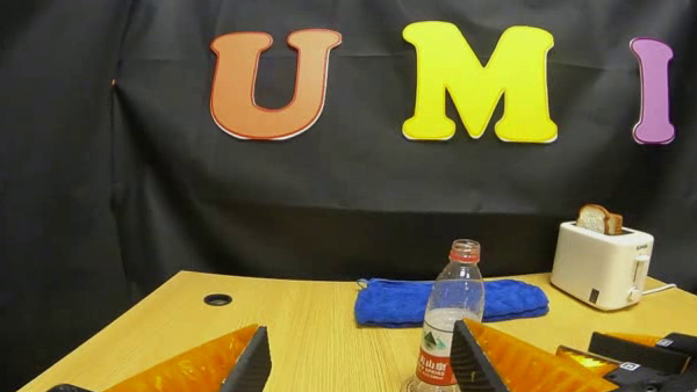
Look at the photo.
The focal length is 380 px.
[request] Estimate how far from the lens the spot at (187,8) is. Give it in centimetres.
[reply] about 70.8 centimeters
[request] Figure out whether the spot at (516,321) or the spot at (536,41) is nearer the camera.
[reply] the spot at (516,321)
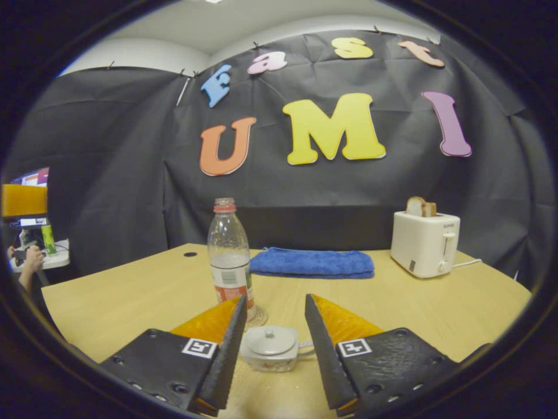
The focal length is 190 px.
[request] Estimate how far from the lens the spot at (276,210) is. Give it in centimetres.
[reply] about 70.3 centimeters
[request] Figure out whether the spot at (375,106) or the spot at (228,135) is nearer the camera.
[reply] the spot at (375,106)
